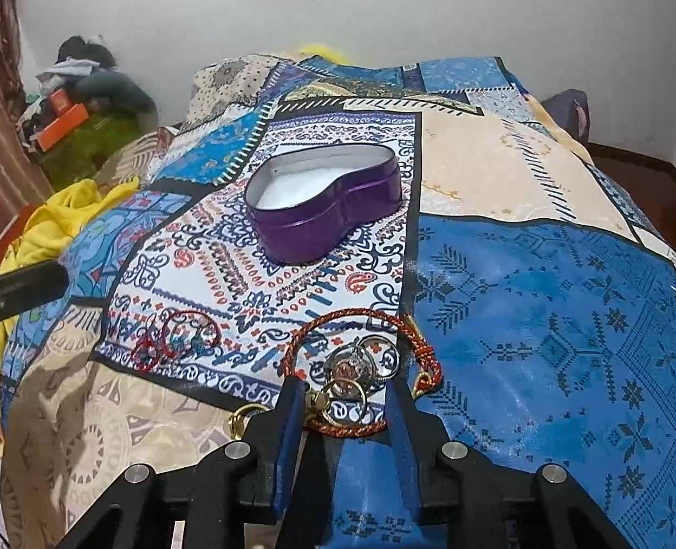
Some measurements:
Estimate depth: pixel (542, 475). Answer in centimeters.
5.7 centimetres
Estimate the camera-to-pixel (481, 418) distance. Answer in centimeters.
10.8 centimetres
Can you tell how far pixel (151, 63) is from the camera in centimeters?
127.7 centimetres
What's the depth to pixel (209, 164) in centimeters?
31.7 centimetres
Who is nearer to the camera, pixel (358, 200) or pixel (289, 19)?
pixel (358, 200)
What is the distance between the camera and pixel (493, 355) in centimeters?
12.4 centimetres
